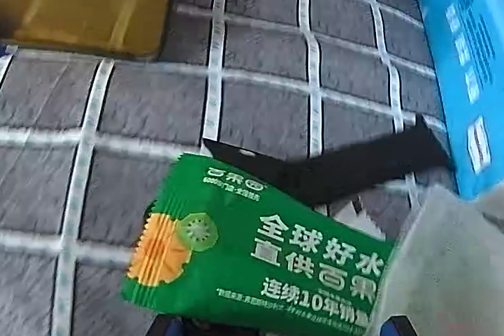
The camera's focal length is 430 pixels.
will need to grip the green packet, how wide is it
Answer in cm. Leave out the unit.

4.2

